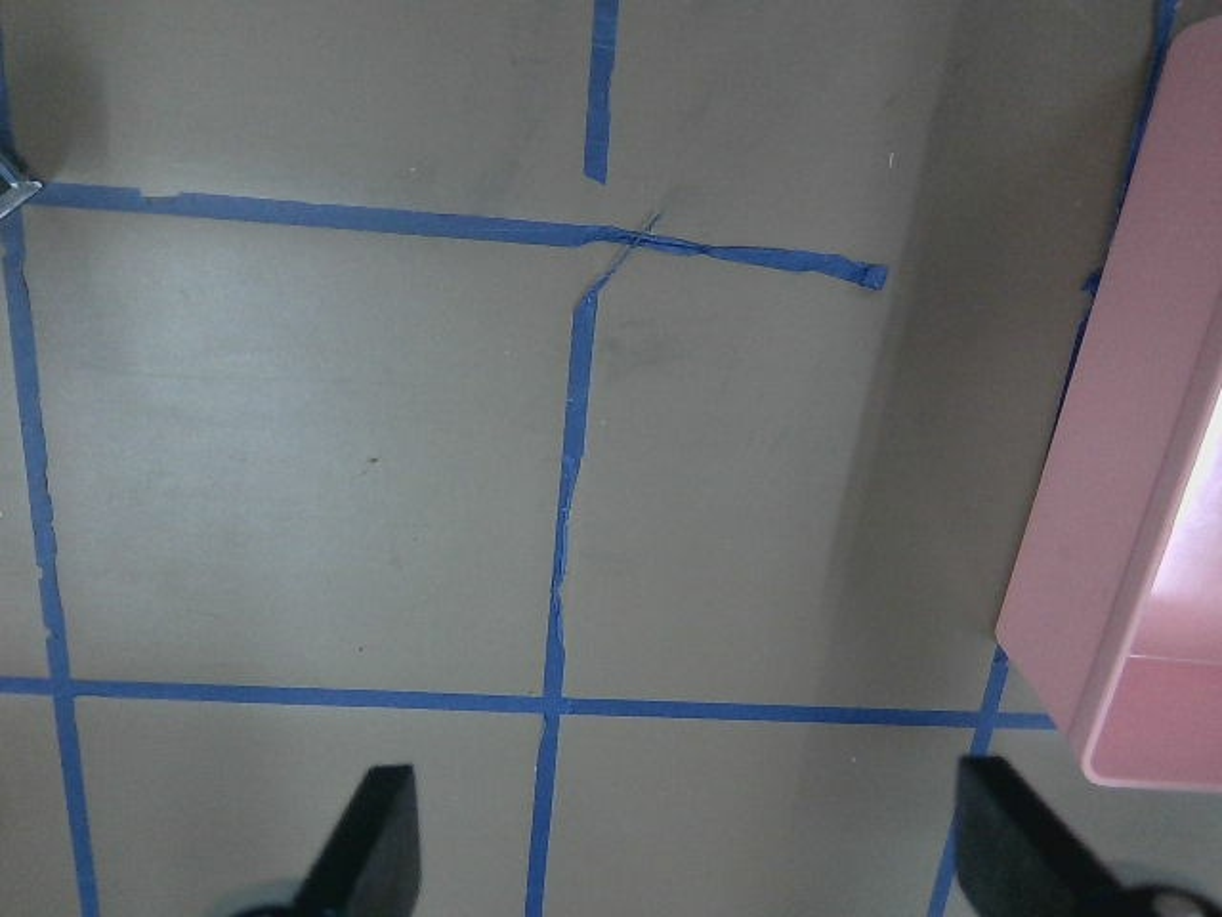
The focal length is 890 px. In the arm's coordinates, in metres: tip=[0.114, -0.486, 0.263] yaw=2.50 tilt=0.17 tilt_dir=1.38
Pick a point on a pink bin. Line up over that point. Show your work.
Pink bin: at (1110, 625)
Going straight down, the gripper lands at: (601, 442)
Gap right in the image ≈ 0.205 m
Gap up in the image ≈ -0.067 m
Image right, in the arm's axes = (cos(yaw), sin(yaw)) = (cos(2.50), sin(2.50)) = (-0.801, 0.598)
Image up, in the arm's axes = (-sin(yaw), cos(yaw)) = (-0.598, -0.801)
Move = gap right × image right + gap up × image up = 0.205 × (-0.801, 0.598) + (-0.067) × (-0.598, -0.801) = (-0.124, 0.176) m
Goal = tip + move = (0.114, -0.486) + (-0.124, 0.176) = (-0.010, -0.310) m
Distance to move = √((-0.124)² + 0.176²) = 0.215 m
Lined up before the move (within 0.02 m)? 0.215 ≥ 0.02, so no
